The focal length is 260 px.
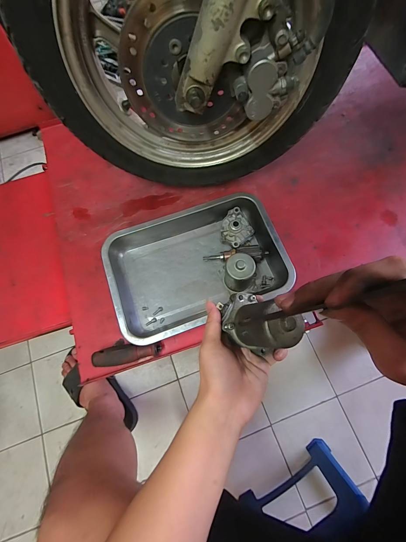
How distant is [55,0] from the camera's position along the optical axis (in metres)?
0.28

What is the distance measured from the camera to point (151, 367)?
75.6 centimetres

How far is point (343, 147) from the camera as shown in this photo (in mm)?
569

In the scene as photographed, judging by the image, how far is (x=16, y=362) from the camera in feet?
2.60

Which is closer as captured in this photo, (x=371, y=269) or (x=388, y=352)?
(x=371, y=269)

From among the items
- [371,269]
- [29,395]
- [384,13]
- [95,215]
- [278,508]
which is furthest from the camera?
[29,395]

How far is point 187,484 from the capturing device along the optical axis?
0.24 metres

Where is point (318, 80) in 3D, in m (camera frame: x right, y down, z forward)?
(0.160, -0.265, 0.359)

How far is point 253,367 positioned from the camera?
313 millimetres

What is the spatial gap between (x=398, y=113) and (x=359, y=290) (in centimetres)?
66.2

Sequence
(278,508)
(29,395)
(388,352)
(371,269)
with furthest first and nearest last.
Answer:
(29,395) → (278,508) → (388,352) → (371,269)

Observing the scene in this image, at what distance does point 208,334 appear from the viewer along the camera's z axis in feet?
0.96

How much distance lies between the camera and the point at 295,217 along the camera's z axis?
0.53 metres

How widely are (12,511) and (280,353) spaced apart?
862 mm

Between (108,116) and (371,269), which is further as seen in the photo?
(108,116)

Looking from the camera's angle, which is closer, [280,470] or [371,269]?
[371,269]

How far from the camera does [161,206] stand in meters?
0.55

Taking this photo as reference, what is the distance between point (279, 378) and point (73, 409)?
23.46 inches

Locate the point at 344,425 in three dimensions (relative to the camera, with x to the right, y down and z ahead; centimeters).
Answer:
(38.0, 41.7, 69.6)

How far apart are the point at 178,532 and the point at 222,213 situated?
46.3cm

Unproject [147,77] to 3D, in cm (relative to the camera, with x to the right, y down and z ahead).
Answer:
(-7.1, -24.6, 32.9)

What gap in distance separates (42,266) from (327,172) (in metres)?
0.62

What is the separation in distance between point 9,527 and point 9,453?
16.7 cm
